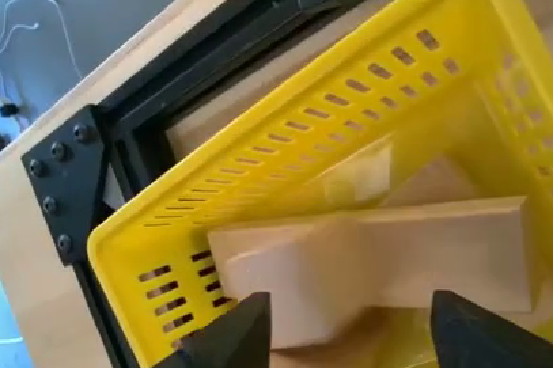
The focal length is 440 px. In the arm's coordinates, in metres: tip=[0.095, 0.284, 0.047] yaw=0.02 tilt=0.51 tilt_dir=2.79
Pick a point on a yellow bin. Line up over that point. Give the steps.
Yellow bin: pixel (436, 84)
Going straight down, the gripper lands at: (396, 284)
Error right in the image ≈ 0.007 m
Error up in the image ≈ 0.061 m
Image right, in the arm's axes = (cos(yaw), sin(yaw)) = (cos(0.02), sin(0.02)) = (1.000, 0.020)
Image up, in the arm's axes = (-sin(yaw), cos(yaw)) = (-0.020, 1.000)
Move = error right × image right + error up × image up = 0.007 × (1.000, 0.020) + 0.061 × (-0.020, 1.000) = (0.006, 0.061) m
Goal = tip + move = (0.095, 0.284) + (0.006, 0.061) = (0.101, 0.345) m
Length of the move = √(0.006² + 0.061²) = 0.061 m
Lined up before moving (within 0.02 m)? 0.061 ≥ 0.02, so no
